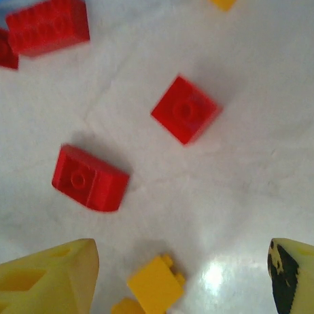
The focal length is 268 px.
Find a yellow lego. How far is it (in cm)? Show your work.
Location: (156, 283)
Opposite edges: (137, 300), (179, 272)
Size in pixels = √((179 − 137)² + (300 − 272)²) = 50 px
Actual size ≈ 3.6 cm
Distance from the camera = focal length × actual size / size in pixels = 268 × 3.6 / 50 = 19.3 cm
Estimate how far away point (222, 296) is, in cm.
19.0
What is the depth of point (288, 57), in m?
0.160
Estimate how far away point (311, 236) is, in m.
0.165
